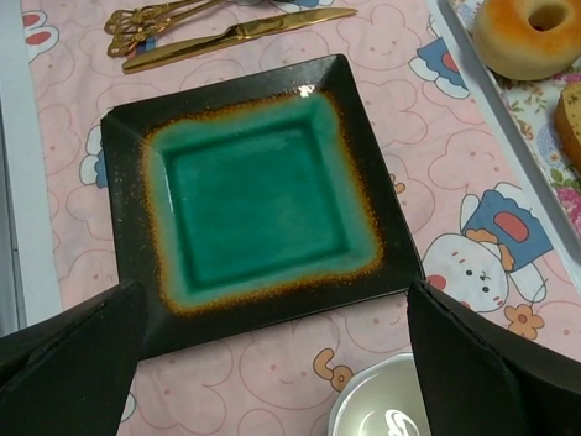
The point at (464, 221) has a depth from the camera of 36.3 centimeters.
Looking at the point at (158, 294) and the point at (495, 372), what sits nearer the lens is the point at (495, 372).
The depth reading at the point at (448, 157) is 38.5 centimeters.
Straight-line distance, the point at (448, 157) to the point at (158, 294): 24.5 centimeters.
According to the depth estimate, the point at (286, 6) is 45.6 centimeters from the camera.
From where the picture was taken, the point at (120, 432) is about 32.0 centimeters away.
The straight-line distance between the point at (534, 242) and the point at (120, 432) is 32.3 centimeters.
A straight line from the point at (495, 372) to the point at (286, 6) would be 43.6 centimeters long.
